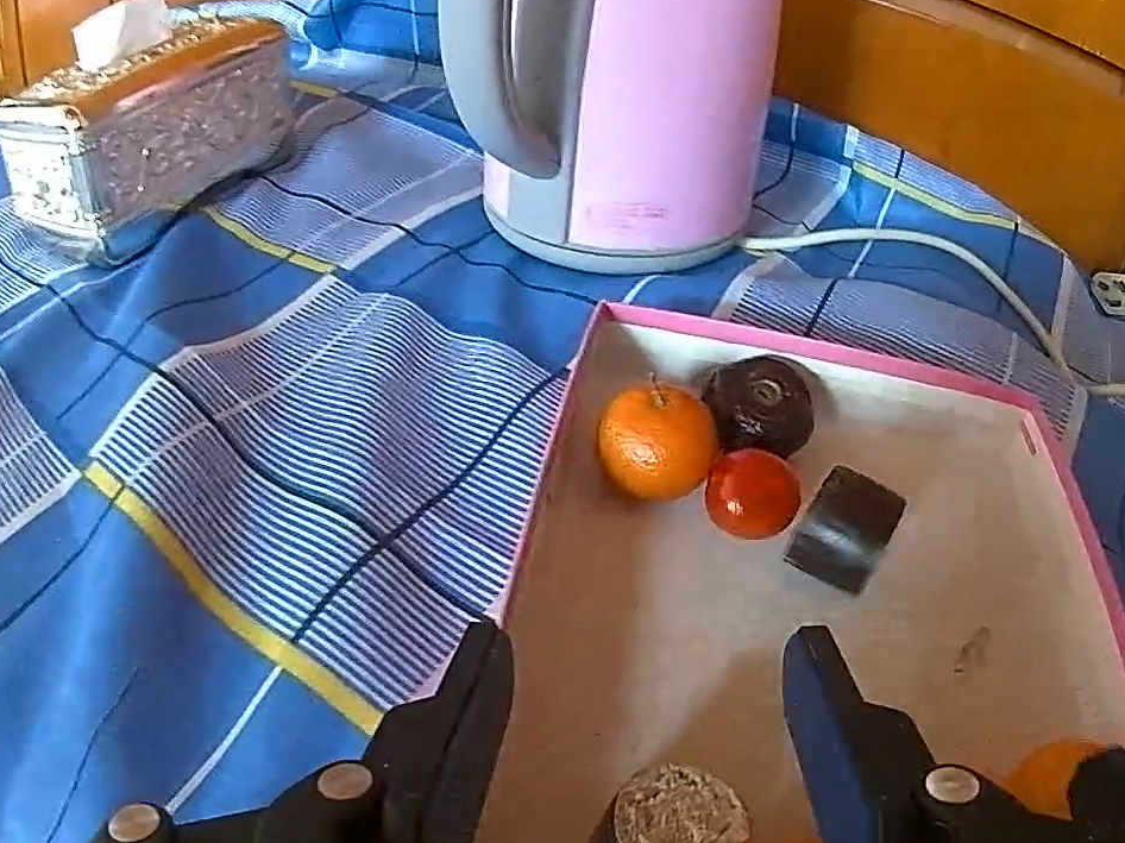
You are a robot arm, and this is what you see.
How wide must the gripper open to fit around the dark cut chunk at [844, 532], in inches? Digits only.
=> 1.0
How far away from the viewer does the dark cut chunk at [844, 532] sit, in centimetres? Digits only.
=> 20.5
